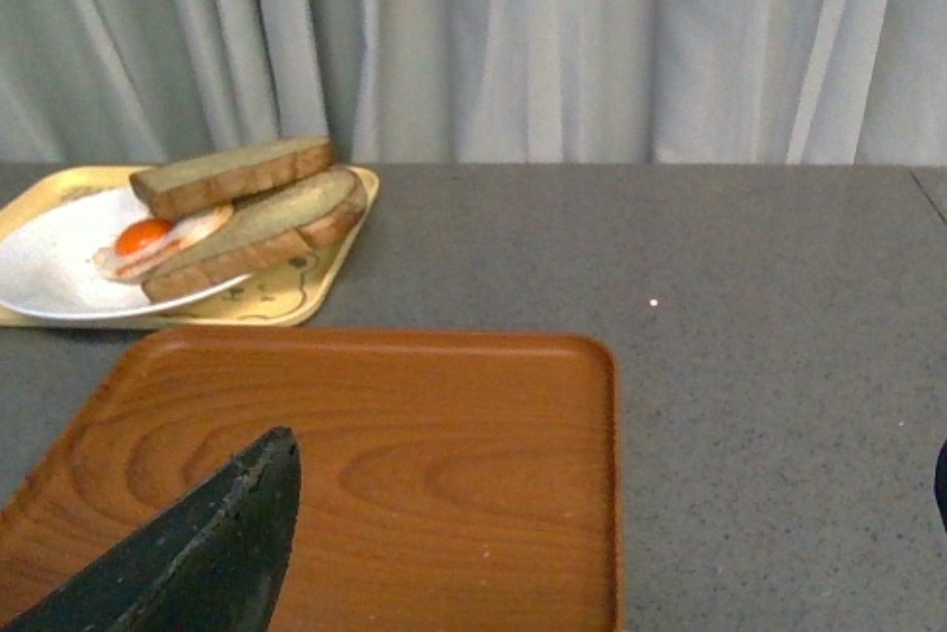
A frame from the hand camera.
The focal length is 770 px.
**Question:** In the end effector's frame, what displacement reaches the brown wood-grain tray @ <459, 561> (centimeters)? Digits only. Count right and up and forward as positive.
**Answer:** (-5.4, -22.6, 17.1)

